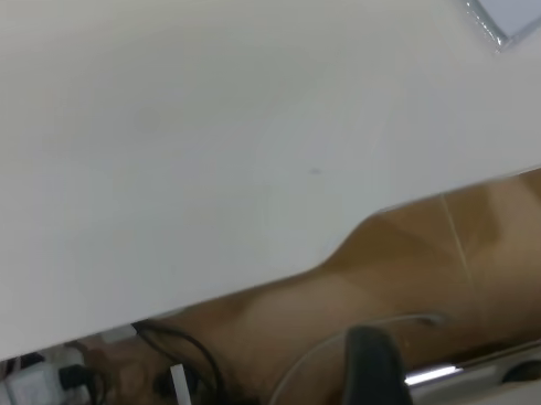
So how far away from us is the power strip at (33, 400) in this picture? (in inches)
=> 54.2 inches
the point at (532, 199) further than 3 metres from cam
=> no
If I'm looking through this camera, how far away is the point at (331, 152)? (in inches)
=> 17.6 inches
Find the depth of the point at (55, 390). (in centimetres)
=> 139.4 centimetres
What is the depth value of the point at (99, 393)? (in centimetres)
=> 148.8 centimetres
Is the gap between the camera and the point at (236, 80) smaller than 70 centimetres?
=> yes
